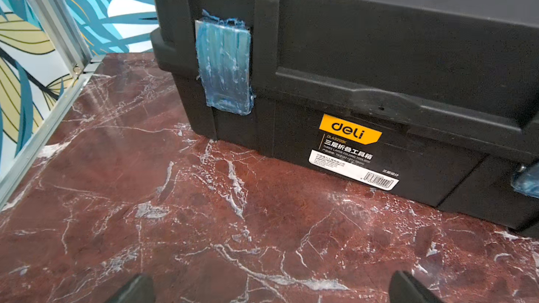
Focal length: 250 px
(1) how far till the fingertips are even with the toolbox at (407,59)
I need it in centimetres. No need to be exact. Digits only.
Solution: 10
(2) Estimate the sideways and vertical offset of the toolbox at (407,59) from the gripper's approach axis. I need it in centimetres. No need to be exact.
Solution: right by 9, up by 6
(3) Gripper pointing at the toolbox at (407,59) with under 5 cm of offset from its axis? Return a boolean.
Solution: false
